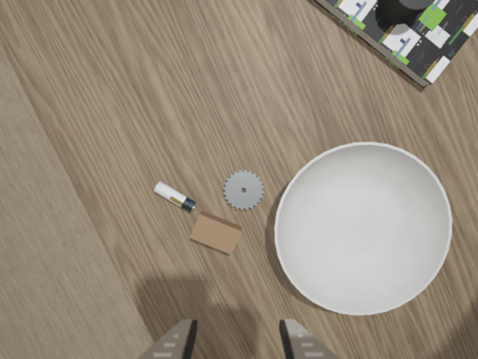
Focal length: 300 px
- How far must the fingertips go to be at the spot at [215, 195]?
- 255 mm
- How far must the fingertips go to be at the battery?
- 251 mm
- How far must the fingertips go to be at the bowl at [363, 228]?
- 292 mm
